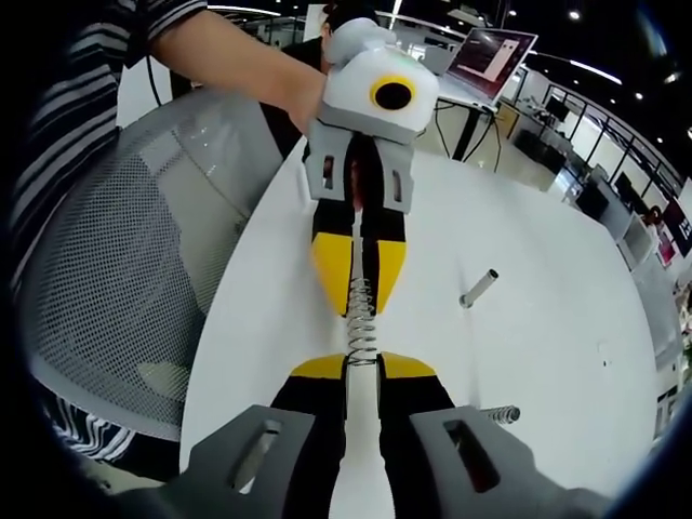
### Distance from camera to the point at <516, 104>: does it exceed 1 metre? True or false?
true

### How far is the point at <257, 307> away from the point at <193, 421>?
about 0.132 metres

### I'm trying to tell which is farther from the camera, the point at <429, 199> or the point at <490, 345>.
the point at <429, 199>

